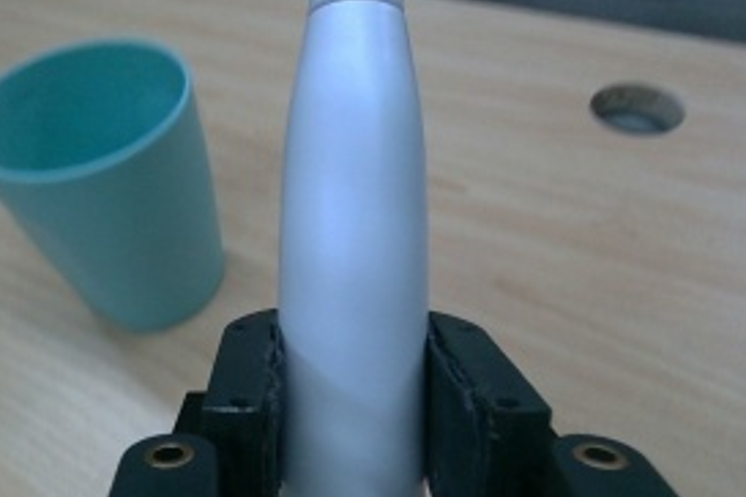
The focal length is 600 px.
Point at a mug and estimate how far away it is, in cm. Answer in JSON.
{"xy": [97, 197], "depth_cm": 20.1}
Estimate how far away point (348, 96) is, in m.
0.091
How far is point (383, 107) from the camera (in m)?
0.091
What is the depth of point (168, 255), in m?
0.240
